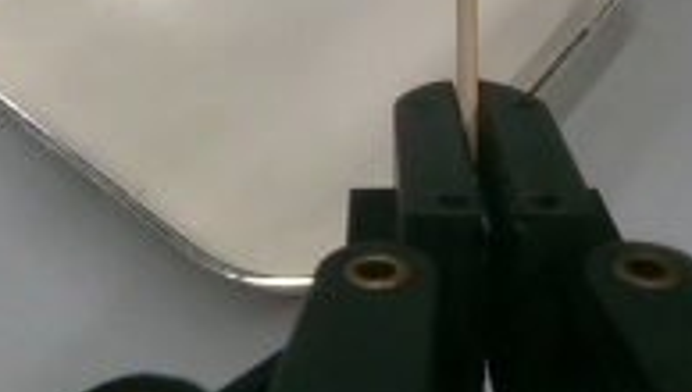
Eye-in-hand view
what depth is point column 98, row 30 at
206 mm
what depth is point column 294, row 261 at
168 mm
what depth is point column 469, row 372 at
82 mm
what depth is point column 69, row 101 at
192 mm
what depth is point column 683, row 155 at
186 mm
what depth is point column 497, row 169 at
87 mm
